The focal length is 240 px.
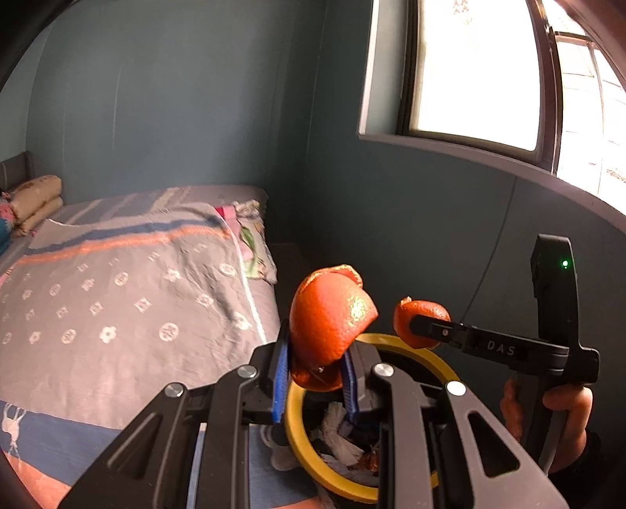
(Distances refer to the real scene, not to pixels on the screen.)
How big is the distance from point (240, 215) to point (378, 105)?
729 millimetres

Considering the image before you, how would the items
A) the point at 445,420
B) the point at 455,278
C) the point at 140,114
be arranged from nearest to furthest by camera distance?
the point at 445,420
the point at 455,278
the point at 140,114

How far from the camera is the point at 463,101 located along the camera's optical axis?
51.9 centimetres

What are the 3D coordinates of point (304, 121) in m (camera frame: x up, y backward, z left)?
(1.010, -1.471, 0.065)

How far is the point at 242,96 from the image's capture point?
127.5 cm

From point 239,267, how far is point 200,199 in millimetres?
846

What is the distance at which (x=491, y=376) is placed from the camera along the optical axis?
33.0cm

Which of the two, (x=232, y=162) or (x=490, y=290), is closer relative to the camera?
(x=490, y=290)

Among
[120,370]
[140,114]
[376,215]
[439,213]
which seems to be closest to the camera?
[120,370]

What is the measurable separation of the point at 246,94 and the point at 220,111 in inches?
8.30

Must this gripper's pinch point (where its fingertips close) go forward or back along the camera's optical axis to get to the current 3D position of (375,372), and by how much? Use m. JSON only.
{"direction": "back", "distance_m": 0.051}

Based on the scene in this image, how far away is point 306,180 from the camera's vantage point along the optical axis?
163.5cm

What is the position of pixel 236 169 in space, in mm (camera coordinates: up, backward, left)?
(681, -1537, 538)

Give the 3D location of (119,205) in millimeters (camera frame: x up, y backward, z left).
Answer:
(386, -1129, 1233)

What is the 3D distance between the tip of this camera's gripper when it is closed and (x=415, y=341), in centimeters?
12.2

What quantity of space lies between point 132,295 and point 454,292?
756mm

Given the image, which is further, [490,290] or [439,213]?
[439,213]

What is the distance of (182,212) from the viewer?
0.838 metres

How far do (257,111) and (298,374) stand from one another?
171.2 centimetres

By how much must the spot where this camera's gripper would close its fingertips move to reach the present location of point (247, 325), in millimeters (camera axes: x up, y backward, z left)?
(-82, -323, 130)

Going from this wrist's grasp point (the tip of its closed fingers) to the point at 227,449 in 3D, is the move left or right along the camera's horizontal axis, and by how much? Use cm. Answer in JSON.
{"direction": "left", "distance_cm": 2.3}

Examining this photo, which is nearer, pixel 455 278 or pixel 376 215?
pixel 455 278

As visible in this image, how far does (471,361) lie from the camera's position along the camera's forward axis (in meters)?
0.388

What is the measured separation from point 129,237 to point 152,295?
0.372 m

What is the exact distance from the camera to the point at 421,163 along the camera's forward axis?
0.522 meters

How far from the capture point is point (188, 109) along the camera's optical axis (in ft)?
4.005

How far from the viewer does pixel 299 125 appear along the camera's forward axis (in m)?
1.478
